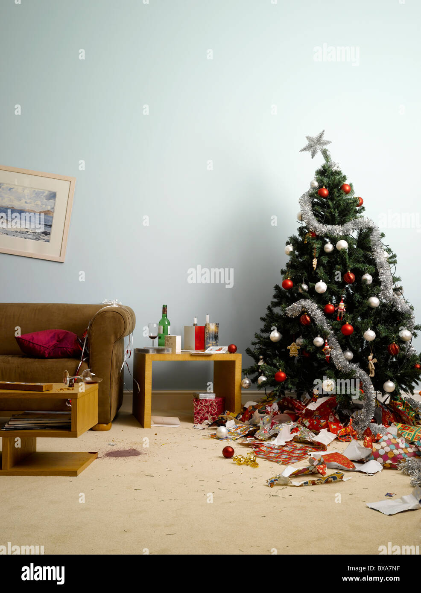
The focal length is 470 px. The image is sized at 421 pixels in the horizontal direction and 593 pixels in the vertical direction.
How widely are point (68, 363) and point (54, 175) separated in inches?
63.1

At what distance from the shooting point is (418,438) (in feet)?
7.97

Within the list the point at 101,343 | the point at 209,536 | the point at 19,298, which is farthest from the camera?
the point at 19,298

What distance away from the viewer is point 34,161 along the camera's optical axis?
3.58 meters

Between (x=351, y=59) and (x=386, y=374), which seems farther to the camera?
(x=351, y=59)

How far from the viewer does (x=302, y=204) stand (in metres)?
3.07

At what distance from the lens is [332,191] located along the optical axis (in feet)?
10.1

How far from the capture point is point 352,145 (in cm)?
381

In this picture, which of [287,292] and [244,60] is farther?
[244,60]

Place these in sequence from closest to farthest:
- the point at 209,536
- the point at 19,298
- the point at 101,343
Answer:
1. the point at 209,536
2. the point at 101,343
3. the point at 19,298

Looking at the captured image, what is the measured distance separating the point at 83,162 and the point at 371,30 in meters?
2.58

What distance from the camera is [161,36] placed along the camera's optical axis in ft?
12.1

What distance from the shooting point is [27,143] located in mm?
3580

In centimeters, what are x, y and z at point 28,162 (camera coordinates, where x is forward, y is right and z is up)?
(358, -138, 102)

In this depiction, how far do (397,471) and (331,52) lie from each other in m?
3.30

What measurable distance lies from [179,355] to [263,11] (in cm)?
285

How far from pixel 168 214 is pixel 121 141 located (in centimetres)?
67

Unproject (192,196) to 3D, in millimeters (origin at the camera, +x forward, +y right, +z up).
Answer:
(3686, -139, 780)

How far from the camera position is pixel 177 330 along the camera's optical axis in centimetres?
361

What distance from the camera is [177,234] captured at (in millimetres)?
3660

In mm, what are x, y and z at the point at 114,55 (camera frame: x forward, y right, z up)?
(3662, -745, 1878)

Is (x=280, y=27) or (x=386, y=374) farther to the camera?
(x=280, y=27)

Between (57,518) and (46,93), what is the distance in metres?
3.23
